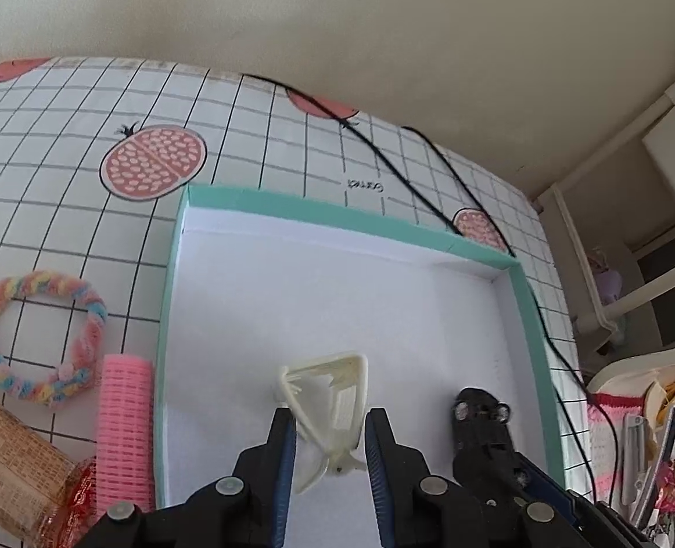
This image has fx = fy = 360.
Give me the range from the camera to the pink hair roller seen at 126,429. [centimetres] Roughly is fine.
Estimated at 10 centimetres.
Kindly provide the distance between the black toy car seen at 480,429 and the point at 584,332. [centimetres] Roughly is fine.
Close to 29 centimetres.
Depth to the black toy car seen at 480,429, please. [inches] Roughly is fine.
It's 7 inches away.
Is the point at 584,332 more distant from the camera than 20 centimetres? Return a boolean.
true
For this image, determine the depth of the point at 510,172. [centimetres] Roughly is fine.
Estimated at 45 centimetres.
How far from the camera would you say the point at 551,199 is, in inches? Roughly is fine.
It's about 17 inches away.
